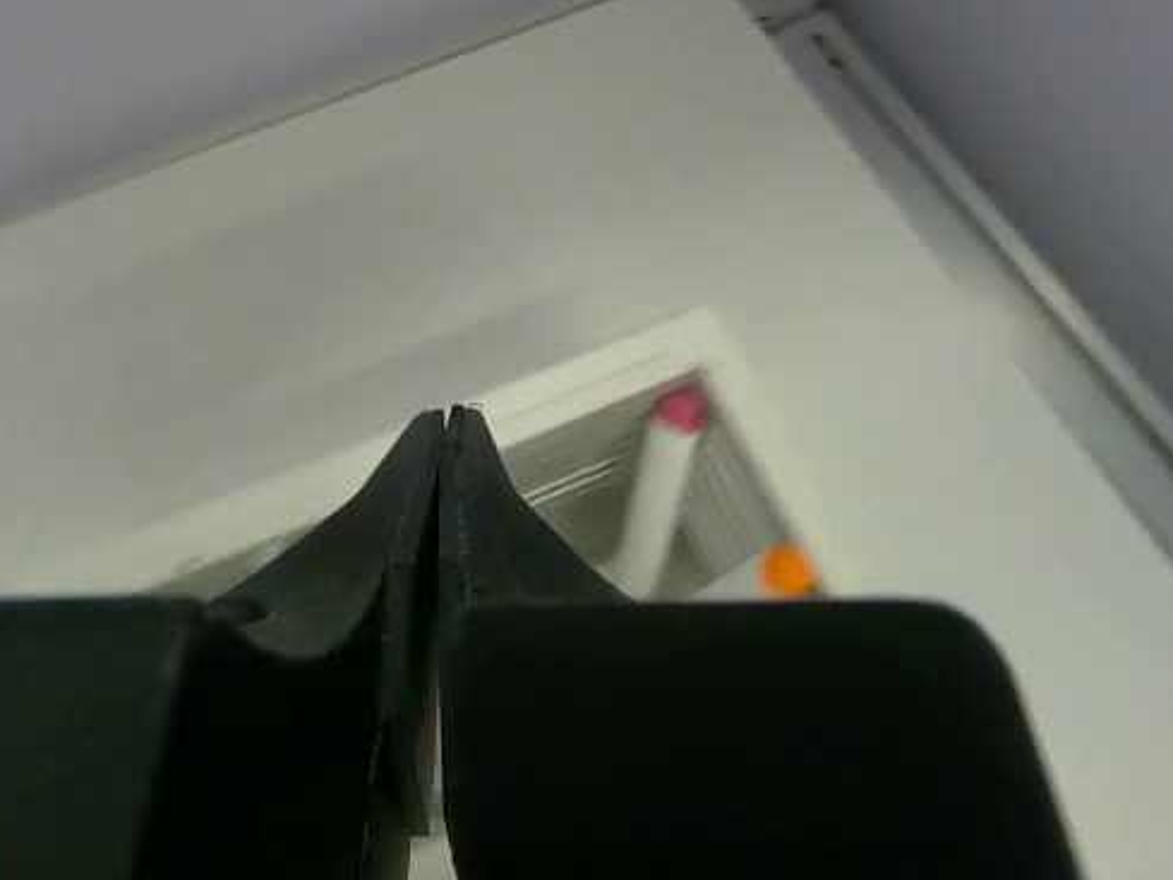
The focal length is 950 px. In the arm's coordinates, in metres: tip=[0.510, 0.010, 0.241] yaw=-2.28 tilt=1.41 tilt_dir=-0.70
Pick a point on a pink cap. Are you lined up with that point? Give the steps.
Pink cap: pixel (682, 411)
Where the gripper would land if lowered straight down: (513, 668)
Gap right in the picture ~ 0.048 m
Gap up in the picture ~ 0.037 m
Picture right, in the arm's axes = (cos(yaw), sin(yaw)) = (cos(-2.28), sin(-2.28)) = (-0.651, -0.759)
Picture up, in the arm's axes = (-sin(yaw), cos(yaw)) = (0.759, -0.651)
Move = gap right * picture right + gap up * picture up = 0.048 * (-0.651, -0.759) + 0.037 * (0.759, -0.651) = (-0.003, -0.061) m
New position = tip + move = (0.510, 0.010) + (-0.003, -0.061) = (0.507, -0.051) m
Length of the move = sqrt((-0.003)**2 + (-0.061)**2) = 0.061 m
Lined up (within 0.02 m)? 0.061 >= 0.02, so no
